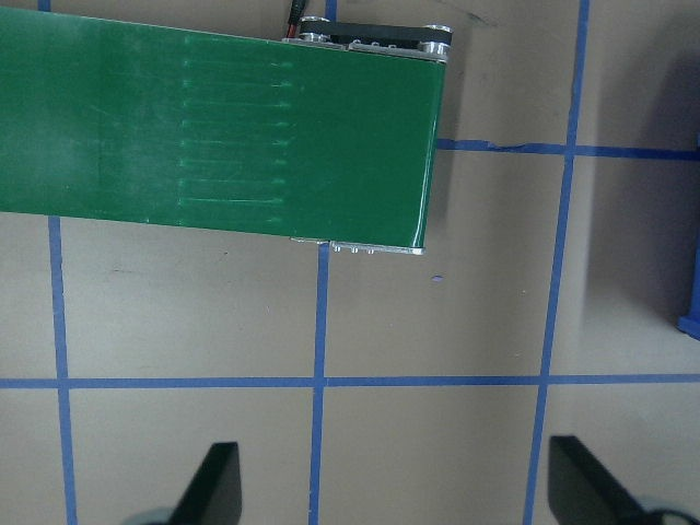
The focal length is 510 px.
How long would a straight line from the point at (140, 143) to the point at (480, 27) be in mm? 318
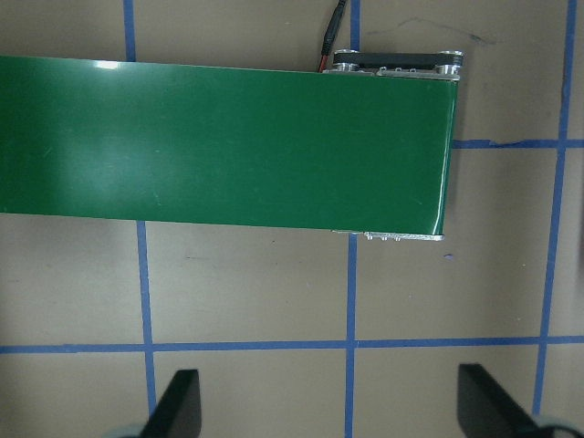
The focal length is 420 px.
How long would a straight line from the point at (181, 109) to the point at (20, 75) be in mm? 153
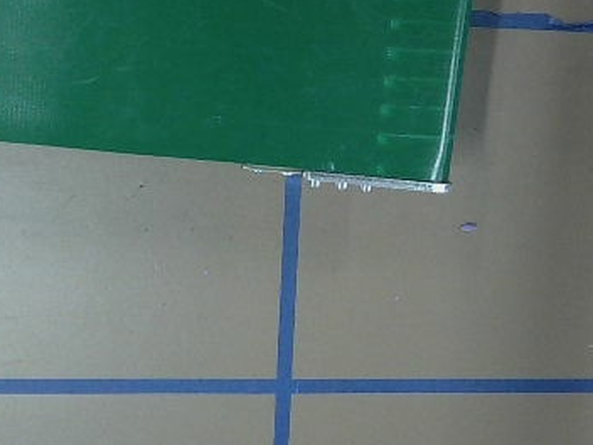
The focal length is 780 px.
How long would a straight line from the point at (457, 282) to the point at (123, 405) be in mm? 229
